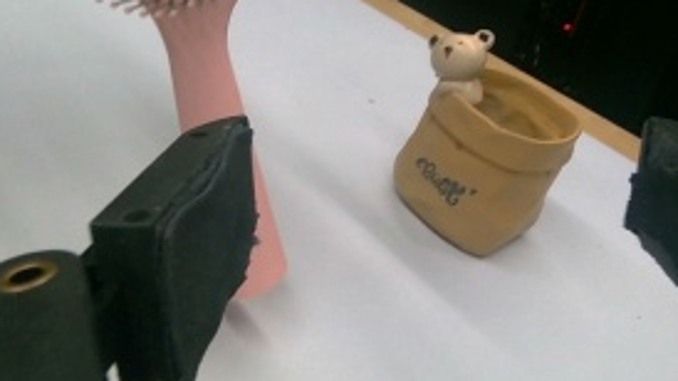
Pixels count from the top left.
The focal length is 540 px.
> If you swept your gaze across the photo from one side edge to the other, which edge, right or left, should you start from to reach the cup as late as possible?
Left
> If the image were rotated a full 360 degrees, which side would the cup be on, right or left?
Right
